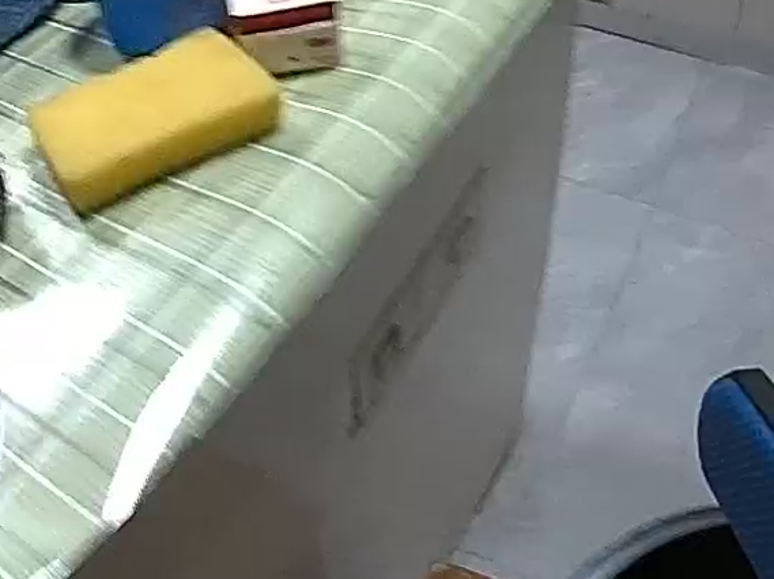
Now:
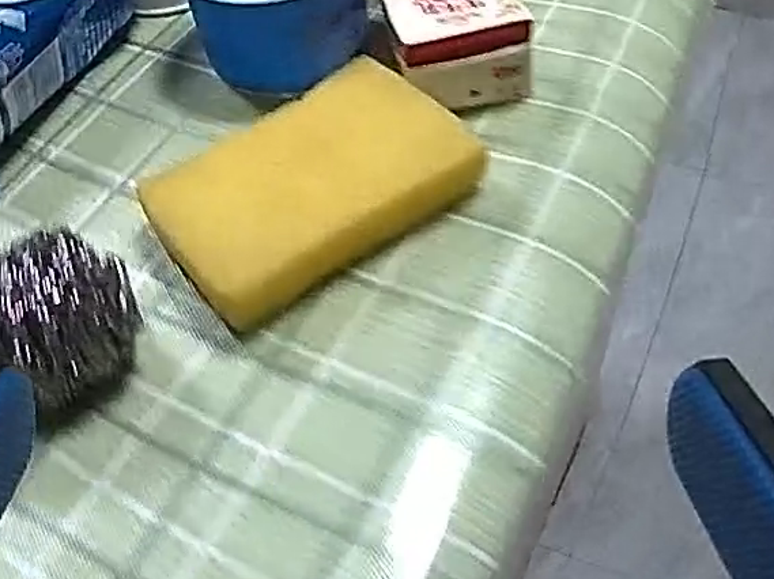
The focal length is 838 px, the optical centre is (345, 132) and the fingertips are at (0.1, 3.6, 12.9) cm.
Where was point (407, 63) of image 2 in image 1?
[239, 32]
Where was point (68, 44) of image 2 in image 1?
[0, 14]
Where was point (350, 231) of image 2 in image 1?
[165, 145]
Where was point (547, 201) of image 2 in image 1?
[328, 137]
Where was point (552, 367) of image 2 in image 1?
[302, 251]
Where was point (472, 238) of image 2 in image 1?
[263, 159]
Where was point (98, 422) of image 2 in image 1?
out of view
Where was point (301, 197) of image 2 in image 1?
[134, 119]
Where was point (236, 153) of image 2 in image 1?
[96, 88]
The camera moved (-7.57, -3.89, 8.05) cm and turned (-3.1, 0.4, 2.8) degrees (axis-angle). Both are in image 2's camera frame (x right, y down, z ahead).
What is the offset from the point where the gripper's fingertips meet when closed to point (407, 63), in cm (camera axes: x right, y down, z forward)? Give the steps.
Match in image 1: (239, 32)
Lens distortion: small
Without the rotation = (239, 32) rotated by (3.1, -0.4, -2.8) degrees = (226, -9)
Disparity in x = 226 − 407 = -181 px
Pixels from centre = 226 − 345 = -119 px
Depth = (focal length × move right − pixels from centre × move ahead) ÷ disparity = (838 × (-7.57) − (-119) × 8.05) ÷ (-181) = (-6343.66 − (-957.95)) ÷ (-181) = -5385.71 ÷ (-181) = 29.8 cm
Right of the camera = (x − centre x) × depth ÷ focal length = (407 − 345) × 29.8 ÷ 838 = 2.2 cm
Down from the camera = (y − centre y) × depth ÷ focal length = (63 − 132) × 29.8 ÷ 838 = -2.5 cm
Offset = (right, down, depth) − fingertips = (2.2, -2.5, 29.8) − (0.1, 3.6, 12.9) = (2.1, -6.1, 16.9) cm
Between the fingers? no
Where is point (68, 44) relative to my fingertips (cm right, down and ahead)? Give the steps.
Match in image 1: (0, 14)
Lens distortion: too large to triangulate
Estimated depth ≈ 32.5 cm
Right of the camera ≈ -11.2 cm
Down from the camera ≈ -3.6 cm
Offset = (right, down, depth) − fingertips = (-11.2, -3.6, 32.5) − (0.1, 3.6, 12.9) = (-11.3, -7.2, 19.6) cm
Between the fingers? no
